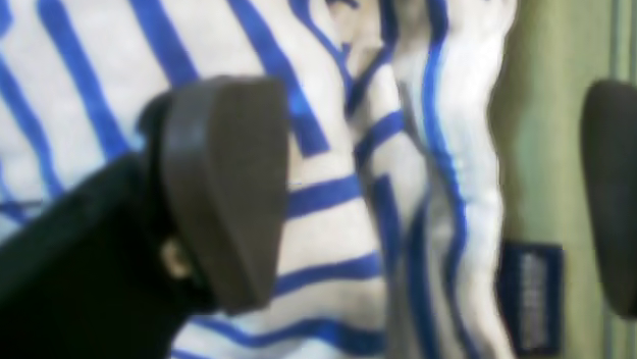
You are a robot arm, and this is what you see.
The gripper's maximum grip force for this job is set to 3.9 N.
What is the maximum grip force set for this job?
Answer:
The maximum grip force is set to 3.9 N.
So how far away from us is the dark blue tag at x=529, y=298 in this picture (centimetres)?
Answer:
Looks like 15 cm.
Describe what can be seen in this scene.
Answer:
A wrinkled white cloth with blue stripes fills much of the view, lying on a greenish surface. A small dark blue tag sits beside the cloth near the lower right. Dark gripper fingers appear on the left and right, and the image is somewhat blurry.
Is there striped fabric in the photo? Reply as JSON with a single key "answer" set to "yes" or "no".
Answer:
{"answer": "yes"}
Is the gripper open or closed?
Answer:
It is open.
